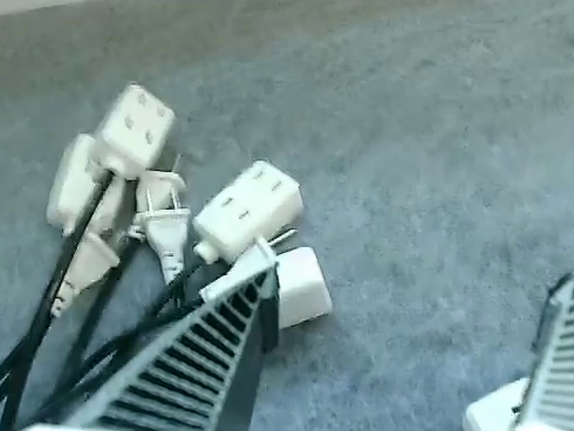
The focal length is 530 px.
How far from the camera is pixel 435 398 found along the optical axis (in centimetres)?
20.9

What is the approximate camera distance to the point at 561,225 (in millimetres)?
242

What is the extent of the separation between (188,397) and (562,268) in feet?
0.636

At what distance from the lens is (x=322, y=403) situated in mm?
218

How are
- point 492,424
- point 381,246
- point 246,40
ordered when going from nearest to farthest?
1. point 492,424
2. point 381,246
3. point 246,40

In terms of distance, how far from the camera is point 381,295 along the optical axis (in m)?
0.240

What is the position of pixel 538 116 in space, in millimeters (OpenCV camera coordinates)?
(138, -55, 286)

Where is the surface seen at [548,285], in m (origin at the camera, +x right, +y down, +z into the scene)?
(0.114, 0.030, 0.226)

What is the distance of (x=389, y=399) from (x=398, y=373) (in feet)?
0.038

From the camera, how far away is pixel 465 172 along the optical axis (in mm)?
272

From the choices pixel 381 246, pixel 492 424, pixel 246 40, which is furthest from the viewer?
pixel 246 40

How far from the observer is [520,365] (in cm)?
20.9

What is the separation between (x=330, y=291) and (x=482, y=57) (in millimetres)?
183

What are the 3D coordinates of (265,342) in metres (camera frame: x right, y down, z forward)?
(-0.005, 0.030, 0.125)

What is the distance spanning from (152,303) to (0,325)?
0.264ft

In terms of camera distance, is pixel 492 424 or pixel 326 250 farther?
pixel 326 250

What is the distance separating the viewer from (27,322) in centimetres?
27.1

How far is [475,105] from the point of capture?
0.300m

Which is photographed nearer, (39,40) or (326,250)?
(326,250)

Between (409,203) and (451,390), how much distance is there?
3.77 inches

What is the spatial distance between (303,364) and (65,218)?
0.475 ft

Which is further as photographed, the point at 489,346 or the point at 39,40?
the point at 39,40

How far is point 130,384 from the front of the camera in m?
0.092
